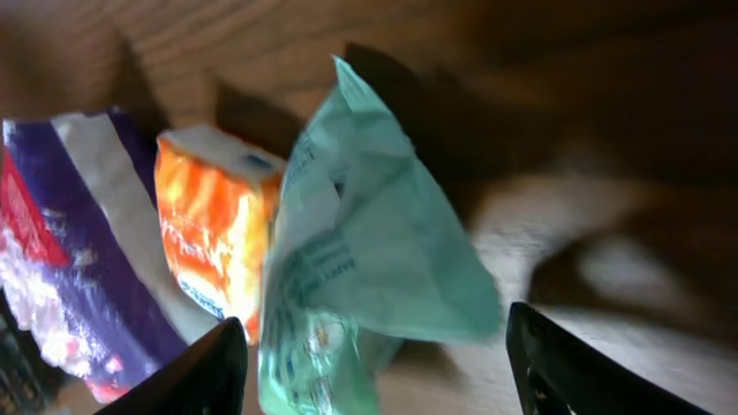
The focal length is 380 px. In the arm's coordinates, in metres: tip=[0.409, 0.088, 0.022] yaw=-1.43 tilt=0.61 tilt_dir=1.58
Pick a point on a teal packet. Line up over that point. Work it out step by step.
Teal packet: at (369, 254)
Where the gripper would land: (370, 337)
Offset right in the image ≈ -0.001 m
Offset up in the image ≈ 0.024 m
Image right, in the arm's axes = (cos(yaw), sin(yaw)) = (cos(-1.43), sin(-1.43)) = (0.140, -0.990)
Image up, in the arm's axes = (-sin(yaw), cos(yaw)) = (0.990, 0.140)
Move = offset right · image right + offset up · image up = -0.001 · (0.140, -0.990) + 0.024 · (0.990, 0.140) = (0.024, 0.004) m
Goal = tip + move = (0.409, 0.088) + (0.024, 0.004) = (0.433, 0.092) m
Distance to move = √(0.024² + 0.004²) = 0.024 m
Lined up already (within 0.02 m)? 0.024 ≥ 0.02, so no
